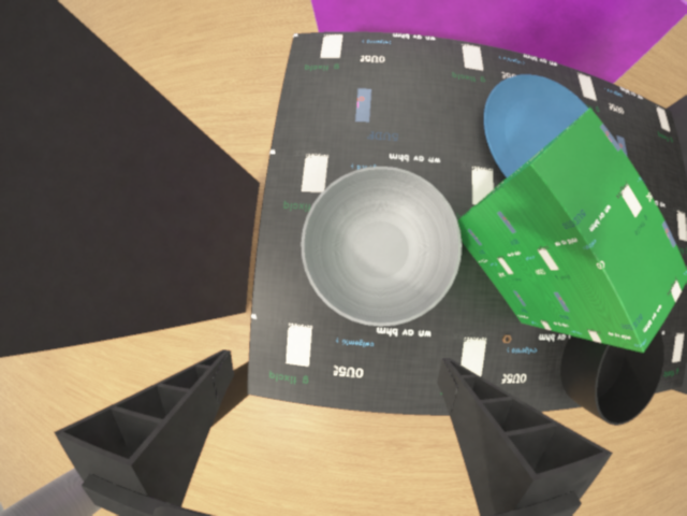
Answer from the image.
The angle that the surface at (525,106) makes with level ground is 0°.
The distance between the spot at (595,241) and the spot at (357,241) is 25.6 centimetres.
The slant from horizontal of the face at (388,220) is 7°.
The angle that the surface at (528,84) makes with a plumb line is 69°.
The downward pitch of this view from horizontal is 83°.
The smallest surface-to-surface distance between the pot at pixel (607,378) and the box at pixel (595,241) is 6.2 centimetres.
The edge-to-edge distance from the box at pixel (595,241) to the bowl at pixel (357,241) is 0.7 centimetres.
